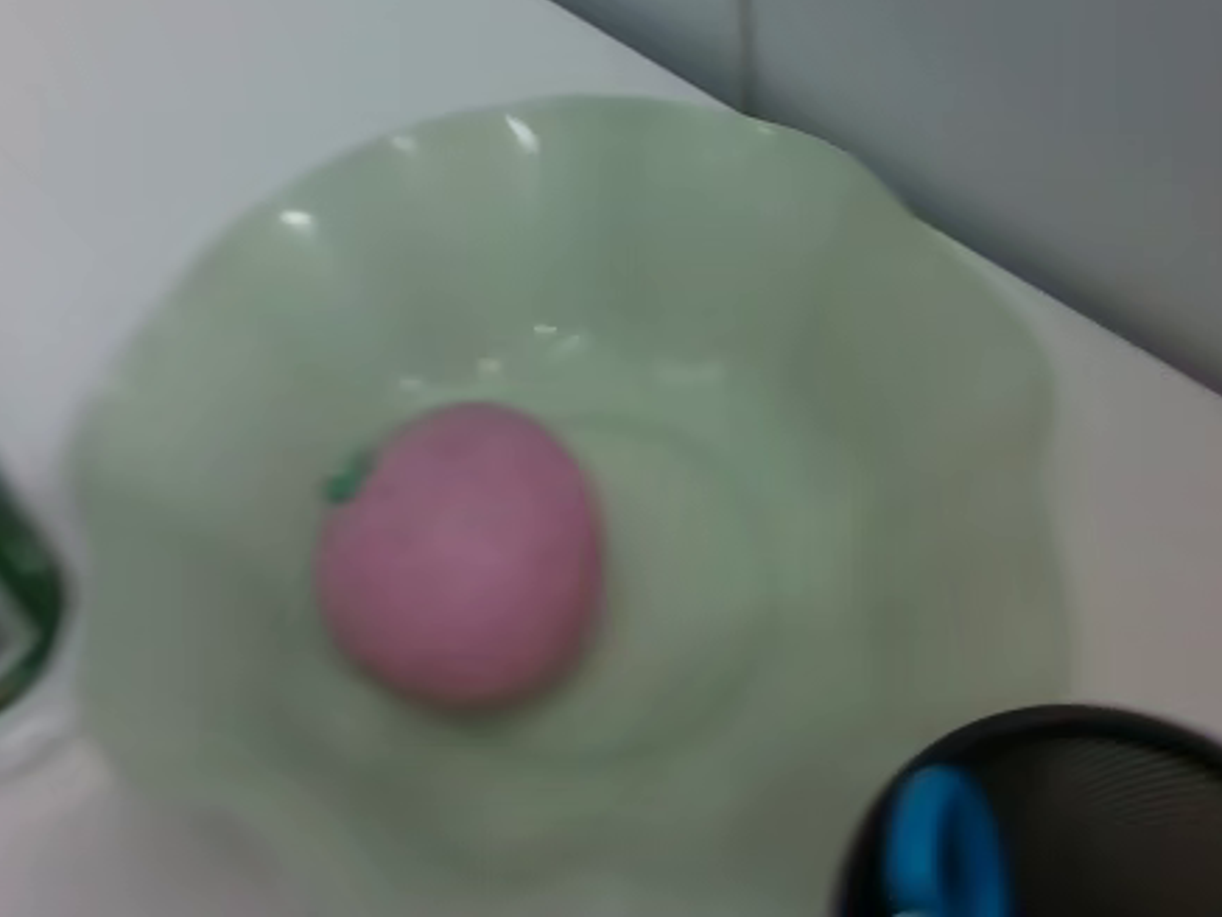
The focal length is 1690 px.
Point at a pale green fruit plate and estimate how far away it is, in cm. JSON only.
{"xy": [792, 392], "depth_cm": 41.9}
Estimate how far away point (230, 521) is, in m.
0.396
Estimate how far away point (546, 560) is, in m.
0.357
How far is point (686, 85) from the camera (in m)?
0.507
